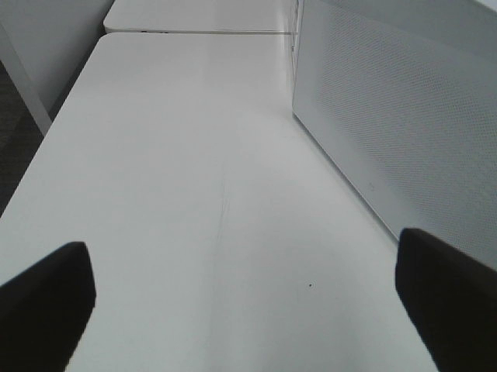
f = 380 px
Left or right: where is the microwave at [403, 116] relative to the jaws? right
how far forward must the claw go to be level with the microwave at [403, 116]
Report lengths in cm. 23.2 cm
